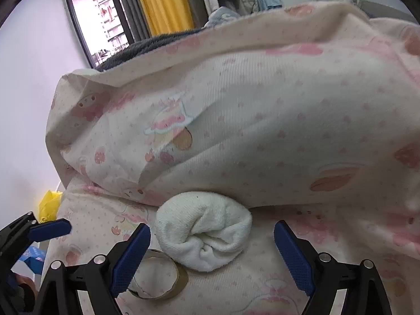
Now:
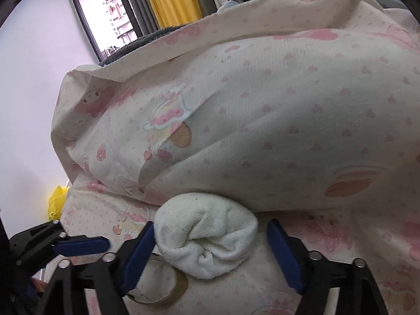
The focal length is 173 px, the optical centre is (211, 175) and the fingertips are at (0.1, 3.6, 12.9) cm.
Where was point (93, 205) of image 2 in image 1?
[91, 207]
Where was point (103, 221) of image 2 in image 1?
[101, 223]
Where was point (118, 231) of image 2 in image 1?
[117, 232]
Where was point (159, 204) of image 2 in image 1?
[157, 204]
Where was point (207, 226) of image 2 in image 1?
[209, 220]
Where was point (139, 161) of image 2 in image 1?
[141, 163]
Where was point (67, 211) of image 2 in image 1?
[63, 214]
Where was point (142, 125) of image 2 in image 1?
[142, 130]
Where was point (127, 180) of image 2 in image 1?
[126, 181]
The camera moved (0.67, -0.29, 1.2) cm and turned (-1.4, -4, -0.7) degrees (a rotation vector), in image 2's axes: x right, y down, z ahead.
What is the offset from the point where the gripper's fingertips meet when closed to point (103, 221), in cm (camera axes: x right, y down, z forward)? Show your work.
Match in image 1: (101, 223)
Lens distortion: noticeable, but triangulation still works here
Without the rotation = (101, 223) rotated by (1.4, 4, 0.7) degrees = (117, 215)
Disparity in x = 117 − 103 = 14 px
Pixels from centre = 117 − 211 = -94 px
Depth = (focal length × move right − pixels from centre × move ahead) / disparity = (173 × 0.67 − (-94) × 1.2) / 14 = (115.91 − (-112.8)) / 14 = 228.71 / 14 = 16.3 cm
Right of the camera ≈ -12.3 cm
Down from the camera ≈ 5.3 cm
From the fingertips = (right, down, depth) − fingertips = (-12.3, 5.3, 16.3) − (0.1, 3.6, 12.9) = (-12.4, 1.7, 3.4) cm
Between the fingers? no
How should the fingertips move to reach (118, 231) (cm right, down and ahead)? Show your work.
Match in image 1: (117, 232)
Lens distortion: noticeable, but triangulation still works here
Without the rotation = (117, 232) rotated by (1.4, 4, 0.7) degrees = (132, 224)
Disparity in x = 132 − 118 = 14 px
Pixels from centre = 132 − 211 = -79 px
Depth = (focal length × move right − pixels from centre × move ahead) / disparity = (173 × 0.67 − (-79) × 1.2) / 14 = (115.91 − (-94.8)) / 14 = 210.71 / 14 = 15.1 cm
Right of the camera ≈ -9.5 cm
Down from the camera ≈ 5.8 cm
From the fingertips = (right, down, depth) − fingertips = (-9.5, 5.8, 15.1) − (0.1, 3.6, 12.9) = (-9.6, 2.2, 2.2) cm
Between the fingers? no
